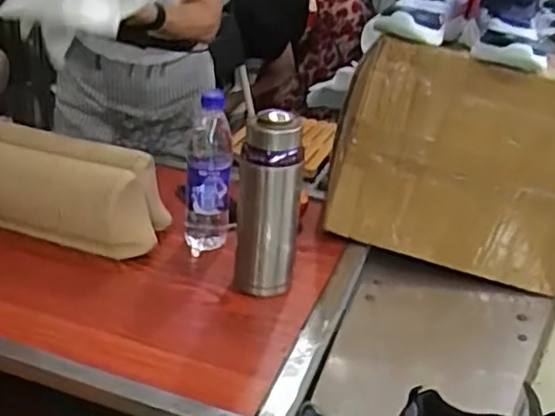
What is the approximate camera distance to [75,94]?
57.37 inches

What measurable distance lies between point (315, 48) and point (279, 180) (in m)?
1.728

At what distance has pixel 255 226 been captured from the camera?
34.48 inches

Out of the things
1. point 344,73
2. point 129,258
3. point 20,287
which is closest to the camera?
point 20,287

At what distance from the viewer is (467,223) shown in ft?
3.285

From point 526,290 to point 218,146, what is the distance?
0.501 m

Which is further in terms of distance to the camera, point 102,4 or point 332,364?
point 102,4

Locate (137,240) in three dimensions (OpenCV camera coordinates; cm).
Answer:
(-19.9, 4.6, 94.2)

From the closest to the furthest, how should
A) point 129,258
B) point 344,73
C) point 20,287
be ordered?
1. point 20,287
2. point 129,258
3. point 344,73

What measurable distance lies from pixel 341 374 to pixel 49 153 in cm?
51.9

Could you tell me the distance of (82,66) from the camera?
1.426 metres

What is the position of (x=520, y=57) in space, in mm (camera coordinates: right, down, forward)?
(300, -187, 872)

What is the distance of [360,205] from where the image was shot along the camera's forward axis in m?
1.003

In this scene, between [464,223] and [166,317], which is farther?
[464,223]

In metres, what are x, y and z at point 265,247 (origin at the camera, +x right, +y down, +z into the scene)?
(-0.016, 0.052, 0.885)

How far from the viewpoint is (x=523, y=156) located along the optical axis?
946 millimetres

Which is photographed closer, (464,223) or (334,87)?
(464,223)

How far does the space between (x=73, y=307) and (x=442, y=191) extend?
0.536 meters

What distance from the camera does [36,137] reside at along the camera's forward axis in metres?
1.015

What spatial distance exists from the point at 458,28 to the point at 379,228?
0.318m

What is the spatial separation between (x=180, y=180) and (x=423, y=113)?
1.448ft

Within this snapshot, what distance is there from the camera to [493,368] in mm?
1025

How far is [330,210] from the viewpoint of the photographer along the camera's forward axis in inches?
40.05
